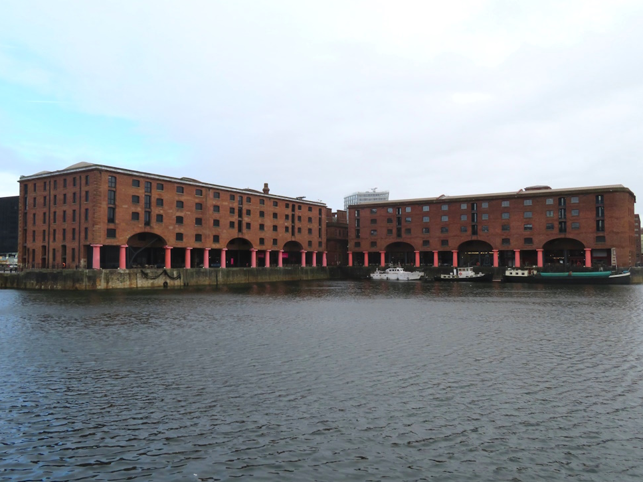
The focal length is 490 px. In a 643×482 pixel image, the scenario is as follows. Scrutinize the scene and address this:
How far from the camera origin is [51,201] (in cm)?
7781

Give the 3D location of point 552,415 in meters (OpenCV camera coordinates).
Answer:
(6.78, 5.12, 14.33)

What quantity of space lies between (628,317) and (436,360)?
78.0 feet

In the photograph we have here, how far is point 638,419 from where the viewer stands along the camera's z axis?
45.4 ft

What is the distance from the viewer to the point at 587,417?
14.1 meters

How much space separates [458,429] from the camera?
13.2m

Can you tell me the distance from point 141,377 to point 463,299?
44148 millimetres

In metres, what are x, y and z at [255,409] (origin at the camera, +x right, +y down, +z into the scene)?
(-2.00, 5.10, 14.91)

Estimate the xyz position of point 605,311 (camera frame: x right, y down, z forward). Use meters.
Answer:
(24.54, 6.06, 42.07)

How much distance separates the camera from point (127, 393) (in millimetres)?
16604

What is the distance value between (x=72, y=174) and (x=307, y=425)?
7335 centimetres

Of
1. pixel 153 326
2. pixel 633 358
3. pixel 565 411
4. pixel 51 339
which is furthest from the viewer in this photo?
pixel 153 326

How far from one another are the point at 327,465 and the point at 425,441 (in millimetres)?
2856

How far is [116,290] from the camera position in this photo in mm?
66825

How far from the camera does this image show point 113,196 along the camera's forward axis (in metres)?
73.9

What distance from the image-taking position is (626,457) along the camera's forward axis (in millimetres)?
11375

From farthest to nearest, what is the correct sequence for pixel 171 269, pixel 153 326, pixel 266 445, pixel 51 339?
pixel 171 269 > pixel 153 326 > pixel 51 339 > pixel 266 445

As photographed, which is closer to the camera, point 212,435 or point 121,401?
point 212,435

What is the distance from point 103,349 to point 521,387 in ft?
62.1

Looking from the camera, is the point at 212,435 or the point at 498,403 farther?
the point at 498,403

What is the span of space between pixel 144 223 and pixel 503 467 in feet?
245

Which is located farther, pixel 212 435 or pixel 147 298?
pixel 147 298

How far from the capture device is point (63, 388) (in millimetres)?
17219
